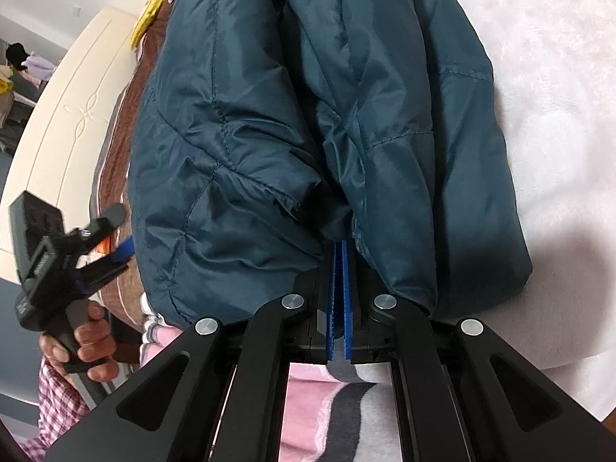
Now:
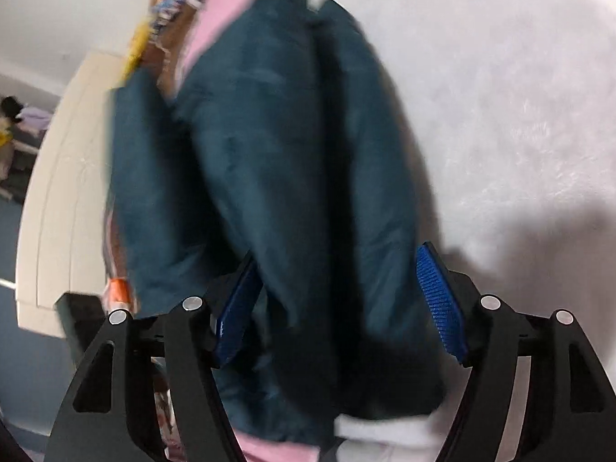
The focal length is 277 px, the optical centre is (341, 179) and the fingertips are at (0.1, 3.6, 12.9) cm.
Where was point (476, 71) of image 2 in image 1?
out of view
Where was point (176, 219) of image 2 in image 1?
[260, 34]
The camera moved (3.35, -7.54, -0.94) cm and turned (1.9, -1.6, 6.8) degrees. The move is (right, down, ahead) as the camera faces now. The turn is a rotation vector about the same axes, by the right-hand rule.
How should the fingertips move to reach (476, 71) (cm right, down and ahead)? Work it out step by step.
Same point in image 1: out of view, so can't triangulate
Estimated depth ≈ 14.3 cm
Right of the camera ≈ 8.1 cm
Down from the camera ≈ -6.5 cm
Offset = (right, down, depth) - fingertips = (8.1, -6.5, 14.3) - (0.1, 3.6, 12.9) = (8.0, -10.1, 1.4) cm
Would the fingertips close on that exact spot? no
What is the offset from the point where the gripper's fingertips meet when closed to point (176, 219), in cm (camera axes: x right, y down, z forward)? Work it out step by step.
Same point in image 1: (260, 34)
Lens distortion: too large to triangulate
Estimated depth ≈ 12.1 cm
Right of the camera ≈ -8.4 cm
Down from the camera ≈ 2.0 cm
Offset = (right, down, depth) - fingertips = (-8.4, 2.0, 12.1) - (0.1, 3.6, 12.9) = (-8.5, -1.6, -0.8) cm
Would the fingertips close on that exact spot? no
